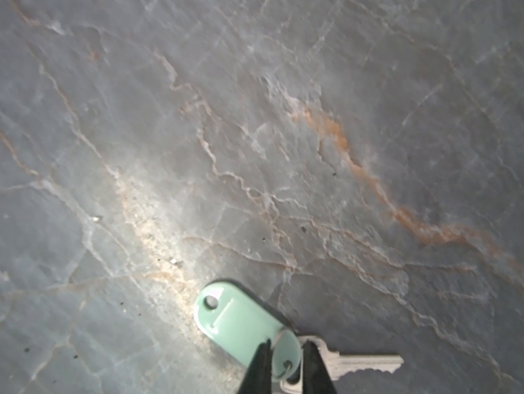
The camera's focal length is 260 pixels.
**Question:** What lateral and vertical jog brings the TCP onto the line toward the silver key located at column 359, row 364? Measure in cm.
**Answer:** 3.3 centimeters to the right, 1.8 centimeters down

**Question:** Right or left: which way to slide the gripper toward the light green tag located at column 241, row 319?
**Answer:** left

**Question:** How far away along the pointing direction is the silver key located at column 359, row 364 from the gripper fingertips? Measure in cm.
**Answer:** about 1.0 centimeters

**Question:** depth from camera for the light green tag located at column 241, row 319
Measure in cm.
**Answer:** about 10.6 centimeters

